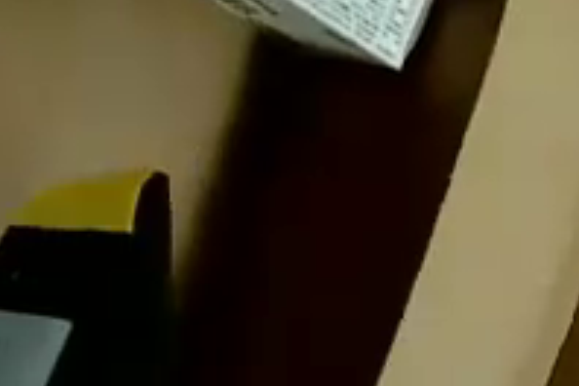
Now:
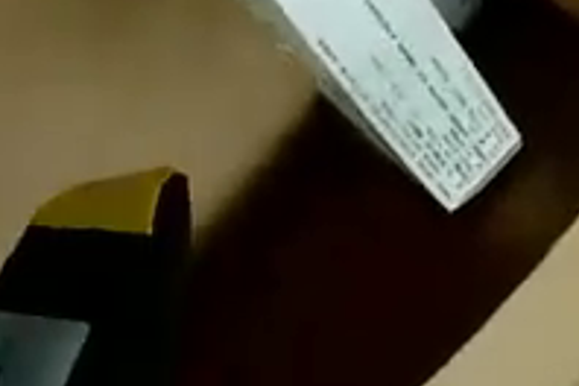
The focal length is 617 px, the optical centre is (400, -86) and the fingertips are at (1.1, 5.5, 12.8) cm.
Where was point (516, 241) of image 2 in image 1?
[452, 101]
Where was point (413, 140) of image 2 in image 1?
[343, 14]
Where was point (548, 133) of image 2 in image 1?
out of view
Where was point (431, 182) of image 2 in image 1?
[371, 46]
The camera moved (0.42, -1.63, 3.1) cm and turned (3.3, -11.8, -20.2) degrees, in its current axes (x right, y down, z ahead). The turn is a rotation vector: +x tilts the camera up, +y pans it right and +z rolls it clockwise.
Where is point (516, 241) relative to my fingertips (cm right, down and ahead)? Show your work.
Same point in image 1: (452, 101)
Lens distortion: too large to triangulate
Depth ≈ 13.4 cm
Right of the camera ≈ 2.8 cm
Down from the camera ≈ 8.0 cm
Offset = (right, down, depth) - fingertips = (2.8, 8.0, 13.4) - (1.1, 5.5, 12.8) = (1.7, 2.5, 0.6) cm
Would closing now pinch that exact spot? no
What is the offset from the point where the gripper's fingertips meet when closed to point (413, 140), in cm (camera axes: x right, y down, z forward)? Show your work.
Same point in image 1: (343, 14)
Lens distortion: too large to triangulate
Depth ≈ 13.6 cm
Right of the camera ≈ 0.3 cm
Down from the camera ≈ 5.2 cm
Offset = (right, down, depth) - fingertips = (0.3, 5.2, 13.6) - (1.1, 5.5, 12.8) = (-0.8, -0.3, 0.8) cm
Would closing now pinch that exact spot? maybe
